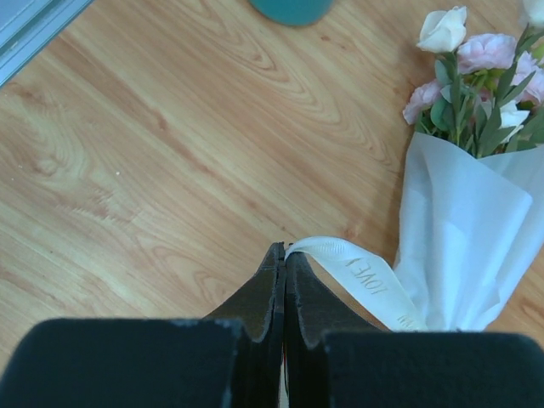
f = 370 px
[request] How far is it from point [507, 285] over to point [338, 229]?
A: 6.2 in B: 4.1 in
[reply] A
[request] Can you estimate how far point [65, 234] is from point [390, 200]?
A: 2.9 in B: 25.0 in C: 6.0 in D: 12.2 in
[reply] D
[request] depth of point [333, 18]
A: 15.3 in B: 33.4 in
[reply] A
